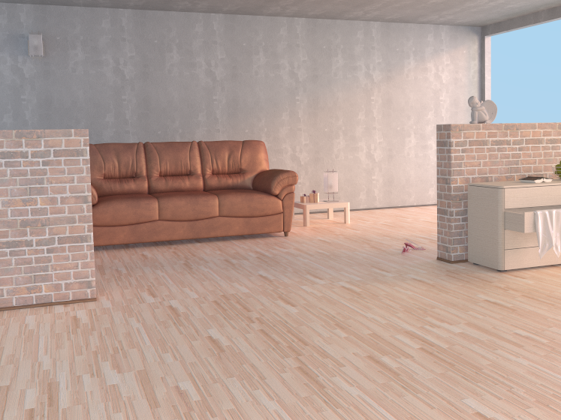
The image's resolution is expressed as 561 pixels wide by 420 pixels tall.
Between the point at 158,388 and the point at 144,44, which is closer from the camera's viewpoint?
the point at 158,388

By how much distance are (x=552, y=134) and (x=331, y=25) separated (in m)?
3.94

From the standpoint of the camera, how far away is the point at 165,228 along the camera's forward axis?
244 inches

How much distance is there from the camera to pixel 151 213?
6143mm

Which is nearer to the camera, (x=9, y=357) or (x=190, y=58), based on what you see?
(x=9, y=357)

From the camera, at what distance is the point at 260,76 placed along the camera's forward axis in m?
8.15

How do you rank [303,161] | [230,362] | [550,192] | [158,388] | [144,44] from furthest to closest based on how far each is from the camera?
1. [303,161]
2. [144,44]
3. [550,192]
4. [230,362]
5. [158,388]

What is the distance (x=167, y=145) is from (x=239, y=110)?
1448 mm

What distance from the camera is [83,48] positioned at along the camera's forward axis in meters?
7.48

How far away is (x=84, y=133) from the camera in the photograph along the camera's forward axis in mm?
4077

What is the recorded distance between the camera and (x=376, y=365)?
2854 millimetres

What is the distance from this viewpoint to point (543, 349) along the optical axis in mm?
2969

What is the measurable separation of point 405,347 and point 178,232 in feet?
11.6

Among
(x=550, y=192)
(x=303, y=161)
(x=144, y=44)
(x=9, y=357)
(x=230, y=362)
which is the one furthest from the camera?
(x=303, y=161)

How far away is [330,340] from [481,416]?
1.04 meters

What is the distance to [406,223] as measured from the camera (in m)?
7.30

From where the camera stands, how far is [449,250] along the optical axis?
502 centimetres

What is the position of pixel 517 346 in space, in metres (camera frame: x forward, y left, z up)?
(3.02, -1.09, -0.63)

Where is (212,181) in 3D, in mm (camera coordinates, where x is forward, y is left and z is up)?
(6911, 701, 292)

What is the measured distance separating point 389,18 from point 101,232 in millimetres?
4594

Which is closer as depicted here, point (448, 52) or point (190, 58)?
point (190, 58)

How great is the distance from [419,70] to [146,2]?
371 centimetres

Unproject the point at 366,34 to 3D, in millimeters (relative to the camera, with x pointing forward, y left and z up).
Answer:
(8549, -1124, 2293)
